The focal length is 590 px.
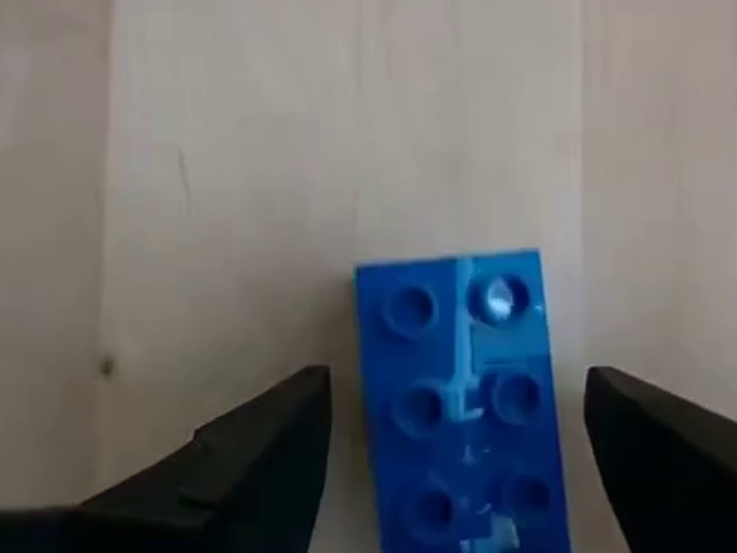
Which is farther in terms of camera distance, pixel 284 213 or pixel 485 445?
pixel 284 213

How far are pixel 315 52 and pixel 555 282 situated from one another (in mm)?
65

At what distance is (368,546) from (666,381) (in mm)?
68

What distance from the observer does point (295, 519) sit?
0.080m

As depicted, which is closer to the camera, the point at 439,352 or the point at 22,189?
the point at 439,352

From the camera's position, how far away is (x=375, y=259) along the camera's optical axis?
0.115 metres

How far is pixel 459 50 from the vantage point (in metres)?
0.118

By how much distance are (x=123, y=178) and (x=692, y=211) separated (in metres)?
0.113

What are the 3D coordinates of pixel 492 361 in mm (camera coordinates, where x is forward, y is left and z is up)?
(90, -19, -13)

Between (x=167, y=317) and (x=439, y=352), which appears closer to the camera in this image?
(x=439, y=352)

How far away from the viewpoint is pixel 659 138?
0.119m

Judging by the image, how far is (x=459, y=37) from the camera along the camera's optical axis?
11.8 cm

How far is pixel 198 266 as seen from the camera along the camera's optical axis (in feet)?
0.370

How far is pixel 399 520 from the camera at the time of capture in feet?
0.293

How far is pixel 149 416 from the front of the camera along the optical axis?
111 millimetres

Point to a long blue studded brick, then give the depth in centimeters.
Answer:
[467,434], 8.9 centimeters

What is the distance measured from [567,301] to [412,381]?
44 millimetres

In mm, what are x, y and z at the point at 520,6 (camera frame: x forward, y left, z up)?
(119, -31, 55)
